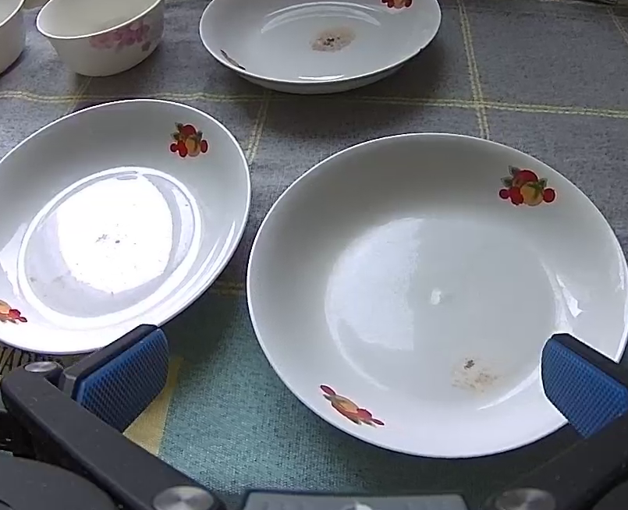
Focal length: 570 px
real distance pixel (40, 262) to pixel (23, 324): 0.047 m.
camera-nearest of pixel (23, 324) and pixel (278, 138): Pixel (23, 324).
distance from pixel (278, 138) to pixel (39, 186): 0.157 m.
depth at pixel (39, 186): 0.334 m.
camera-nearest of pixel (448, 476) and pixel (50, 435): Pixel (50, 435).
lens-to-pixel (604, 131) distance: 0.349 m.
